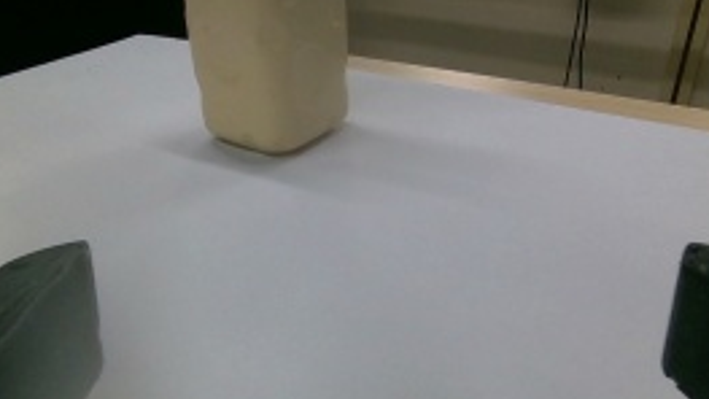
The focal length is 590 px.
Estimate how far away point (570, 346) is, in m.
0.22
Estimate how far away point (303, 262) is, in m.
0.28
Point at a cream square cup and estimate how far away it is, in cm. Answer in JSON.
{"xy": [268, 28], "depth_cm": 32.9}
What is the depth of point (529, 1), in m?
1.42
